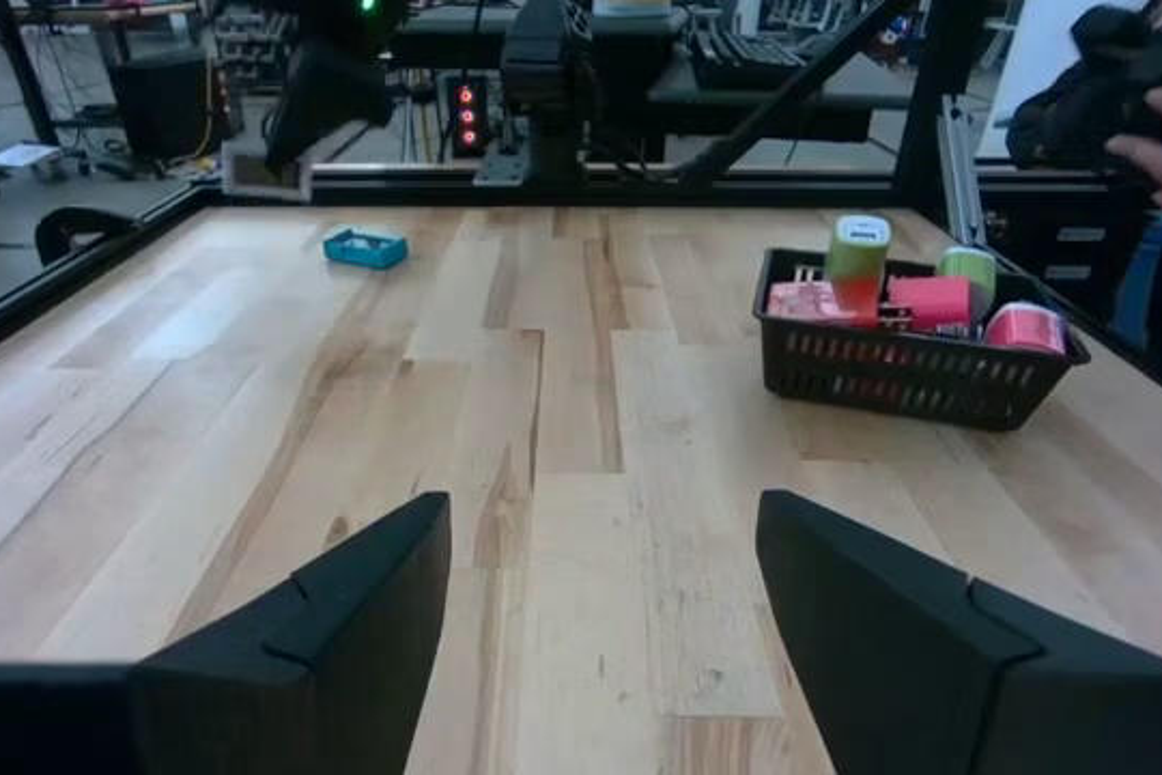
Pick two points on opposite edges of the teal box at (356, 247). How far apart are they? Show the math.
True size ≈ 7.3 cm
Edges: (323, 243), (406, 254)
Size in the image = √((406 - 323)² + (254 - 243)²) = 84 px
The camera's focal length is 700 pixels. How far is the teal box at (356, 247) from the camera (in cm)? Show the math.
Depth = focal length · true size / size in the image = 700 · 7.3 / 84 = 60.8 cm
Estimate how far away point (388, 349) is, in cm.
45.4
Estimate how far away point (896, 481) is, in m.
0.33
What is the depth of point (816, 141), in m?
0.98
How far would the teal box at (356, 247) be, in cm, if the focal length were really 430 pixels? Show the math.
Depth = focal length · true size / size in the image = 430 · 7.3 / 84 = 37.4 cm
